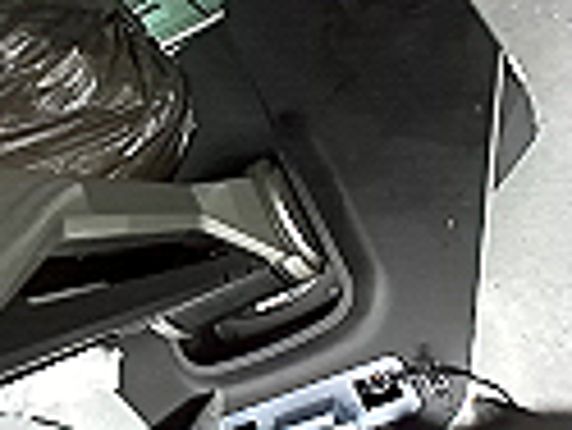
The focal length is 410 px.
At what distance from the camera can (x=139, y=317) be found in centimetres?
19.9

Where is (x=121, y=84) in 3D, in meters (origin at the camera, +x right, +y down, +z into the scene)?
(-0.101, -0.081, 0.256)

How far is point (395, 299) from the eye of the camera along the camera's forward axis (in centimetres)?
37.4

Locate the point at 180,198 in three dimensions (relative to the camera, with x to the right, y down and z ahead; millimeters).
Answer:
(-64, -10, 251)

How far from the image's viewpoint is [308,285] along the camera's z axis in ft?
1.349

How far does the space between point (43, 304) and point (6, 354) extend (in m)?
0.029

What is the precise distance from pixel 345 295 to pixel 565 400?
0.495 m

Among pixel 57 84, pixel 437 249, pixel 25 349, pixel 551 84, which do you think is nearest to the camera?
pixel 25 349

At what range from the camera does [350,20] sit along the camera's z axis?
17.88 inches

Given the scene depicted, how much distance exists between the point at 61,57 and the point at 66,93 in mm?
20

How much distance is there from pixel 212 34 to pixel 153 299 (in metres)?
0.426

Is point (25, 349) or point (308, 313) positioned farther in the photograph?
point (308, 313)

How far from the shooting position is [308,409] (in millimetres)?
411

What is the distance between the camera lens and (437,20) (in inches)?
16.42

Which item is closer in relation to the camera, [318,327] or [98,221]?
[98,221]

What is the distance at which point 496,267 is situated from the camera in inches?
25.42

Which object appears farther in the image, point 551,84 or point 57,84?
point 551,84

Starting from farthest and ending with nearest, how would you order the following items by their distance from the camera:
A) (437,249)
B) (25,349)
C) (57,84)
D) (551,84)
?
(551,84) > (437,249) > (57,84) > (25,349)

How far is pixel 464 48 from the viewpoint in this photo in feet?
1.327

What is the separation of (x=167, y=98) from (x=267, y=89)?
220 millimetres

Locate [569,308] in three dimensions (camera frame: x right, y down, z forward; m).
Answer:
(0.424, 0.141, 0.611)

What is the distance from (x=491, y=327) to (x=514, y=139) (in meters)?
0.350

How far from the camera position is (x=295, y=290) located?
0.408 meters
